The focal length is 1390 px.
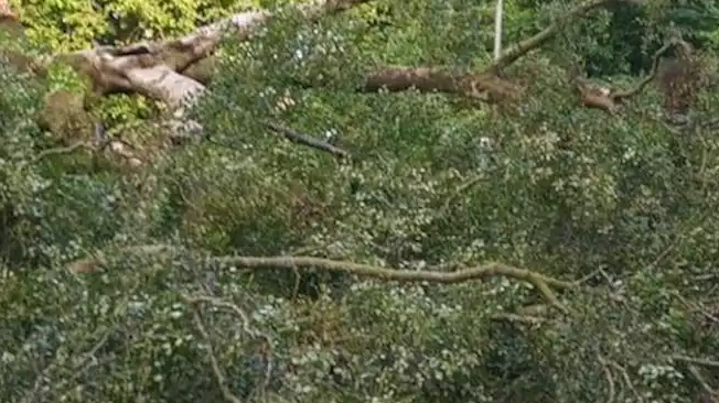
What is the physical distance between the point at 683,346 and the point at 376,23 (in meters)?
4.87

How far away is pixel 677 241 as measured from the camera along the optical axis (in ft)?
20.4

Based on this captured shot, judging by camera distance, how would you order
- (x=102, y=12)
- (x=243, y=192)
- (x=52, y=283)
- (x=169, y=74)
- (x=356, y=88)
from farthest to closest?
(x=102, y=12), (x=169, y=74), (x=356, y=88), (x=243, y=192), (x=52, y=283)

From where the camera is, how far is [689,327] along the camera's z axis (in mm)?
5653

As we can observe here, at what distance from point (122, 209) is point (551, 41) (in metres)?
4.45

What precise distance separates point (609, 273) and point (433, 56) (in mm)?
3648

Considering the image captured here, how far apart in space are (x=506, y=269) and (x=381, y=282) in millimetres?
543

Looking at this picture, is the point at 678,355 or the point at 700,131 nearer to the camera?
the point at 678,355

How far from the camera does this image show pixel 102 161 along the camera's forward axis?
723 centimetres

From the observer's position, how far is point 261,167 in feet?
21.2

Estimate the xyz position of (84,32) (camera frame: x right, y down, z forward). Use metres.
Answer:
(-3.34, -2.05, 16.70)

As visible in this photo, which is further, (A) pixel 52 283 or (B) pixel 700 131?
(B) pixel 700 131

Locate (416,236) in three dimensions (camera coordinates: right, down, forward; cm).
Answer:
(25, 15, 616)

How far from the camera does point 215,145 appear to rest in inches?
269

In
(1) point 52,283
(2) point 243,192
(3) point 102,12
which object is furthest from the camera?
(3) point 102,12

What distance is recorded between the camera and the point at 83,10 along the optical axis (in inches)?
664

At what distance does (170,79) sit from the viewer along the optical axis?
12.1 m

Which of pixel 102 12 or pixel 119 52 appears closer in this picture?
pixel 119 52

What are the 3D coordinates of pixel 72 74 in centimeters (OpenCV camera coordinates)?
(-231, -103, 1109)

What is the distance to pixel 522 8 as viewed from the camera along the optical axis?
519 inches

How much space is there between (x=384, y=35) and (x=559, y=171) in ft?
12.2

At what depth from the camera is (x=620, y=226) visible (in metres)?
6.37

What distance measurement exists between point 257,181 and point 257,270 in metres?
0.57
